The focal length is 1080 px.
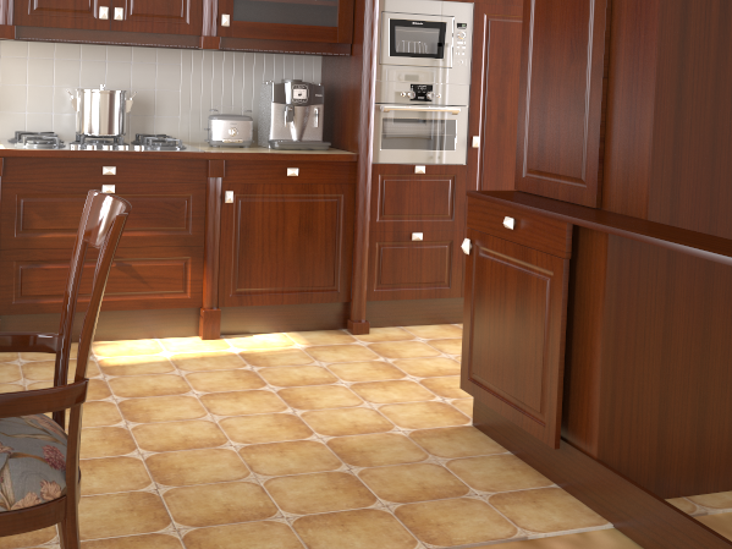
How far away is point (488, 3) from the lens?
16.3 feet

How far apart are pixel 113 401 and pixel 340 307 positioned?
4.64 ft

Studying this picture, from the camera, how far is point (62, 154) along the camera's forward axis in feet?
14.4

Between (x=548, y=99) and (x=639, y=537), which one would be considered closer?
(x=639, y=537)

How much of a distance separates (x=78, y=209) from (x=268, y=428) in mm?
1437

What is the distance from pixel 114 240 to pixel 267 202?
316 cm

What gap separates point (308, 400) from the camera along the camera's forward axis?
3949 millimetres

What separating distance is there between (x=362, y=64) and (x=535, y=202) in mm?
1708

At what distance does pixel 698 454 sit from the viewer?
3.17 metres

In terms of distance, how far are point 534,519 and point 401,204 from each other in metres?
2.25

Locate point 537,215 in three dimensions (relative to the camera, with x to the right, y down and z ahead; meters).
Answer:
(0.50, -0.17, 3.17)

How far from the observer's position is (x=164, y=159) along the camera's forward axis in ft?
15.0

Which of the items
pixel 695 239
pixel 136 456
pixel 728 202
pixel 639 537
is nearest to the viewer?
pixel 695 239

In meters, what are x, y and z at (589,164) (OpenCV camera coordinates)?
(0.67, -0.33, 3.19)

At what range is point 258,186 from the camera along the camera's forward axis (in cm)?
474

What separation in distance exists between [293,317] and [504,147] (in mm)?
1281

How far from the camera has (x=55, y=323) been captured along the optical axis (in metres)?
4.57

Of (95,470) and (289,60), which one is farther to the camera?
(289,60)

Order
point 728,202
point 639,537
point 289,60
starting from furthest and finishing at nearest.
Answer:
point 289,60 > point 728,202 > point 639,537

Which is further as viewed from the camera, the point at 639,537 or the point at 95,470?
the point at 95,470

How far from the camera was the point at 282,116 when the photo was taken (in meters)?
4.94

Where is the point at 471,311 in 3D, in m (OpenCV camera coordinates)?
(0.35, 0.12, 3.60)

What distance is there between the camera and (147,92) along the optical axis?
5062 mm
